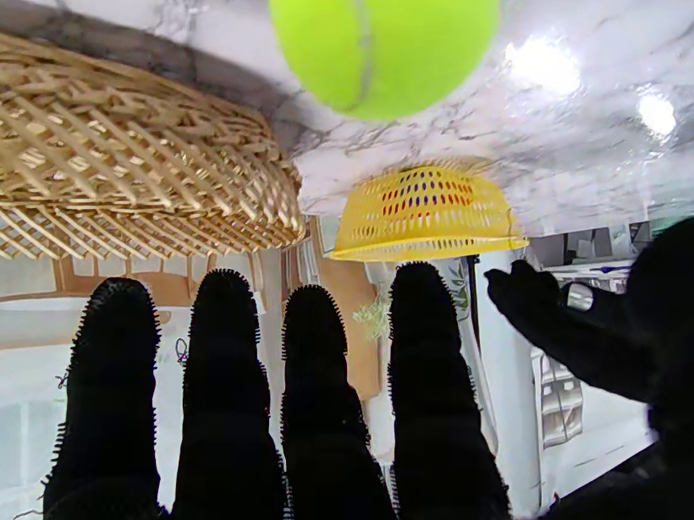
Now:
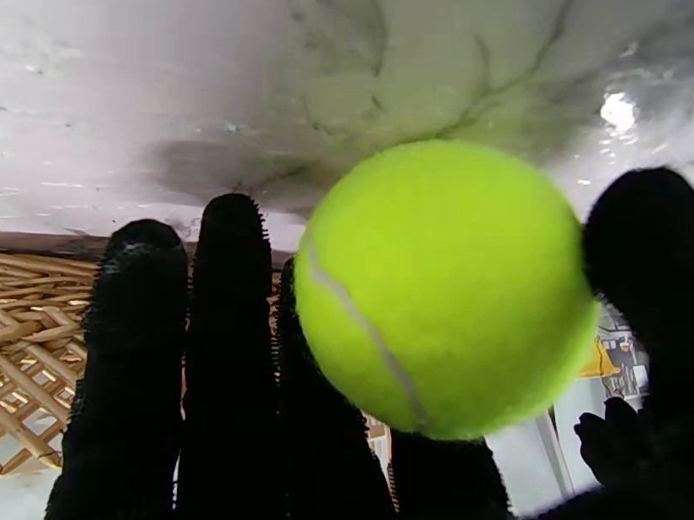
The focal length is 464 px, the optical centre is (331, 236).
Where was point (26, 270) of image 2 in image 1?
[7, 43]
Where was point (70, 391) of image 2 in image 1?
[55, 140]
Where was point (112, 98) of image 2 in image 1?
out of view
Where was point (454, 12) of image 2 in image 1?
out of view
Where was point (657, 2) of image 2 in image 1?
out of view
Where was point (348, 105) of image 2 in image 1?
out of view
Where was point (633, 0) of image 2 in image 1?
out of view
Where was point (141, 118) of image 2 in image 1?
out of view
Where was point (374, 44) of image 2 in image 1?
out of view
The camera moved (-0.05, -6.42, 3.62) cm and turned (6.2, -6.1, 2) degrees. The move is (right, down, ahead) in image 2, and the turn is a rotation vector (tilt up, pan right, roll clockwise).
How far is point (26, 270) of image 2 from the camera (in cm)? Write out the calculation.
In image 1: (7, 43)
Lens distortion: small
Without the rotation = (7, 43) rotated by (-6.2, 6.1, -2) degrees = (80, 119)
Shift in y = 119 - 270 = -151 px
Pixels from centre = 119 - 236 = -117 px
Depth = (focal length * move down - pixels from centre * move ahead) / shift = (464 * (-6.42) - (-117) * 3.62) / (-151) = (-2978.88 - (-423.54)) / (-151) = -2555.34 / (-151) = 16.9 cm
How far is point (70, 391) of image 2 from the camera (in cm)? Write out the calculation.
In image 1: (55, 140)
Lens distortion: small
Without the rotation = (55, 140) rotated by (-6.2, 6.1, -2) degrees = (119, 203)
Shift in y = 203 - 391 = -188 px
Pixels from centre = 203 - 236 = -33 px
Depth = (focal length * move down - pixels from centre * move ahead) / shift = (464 * (-6.42) - (-33) * 3.62) / (-188) = (-2978.88 - (-119.46)) / (-188) = -2859.42 / (-188) = 15.2 cm
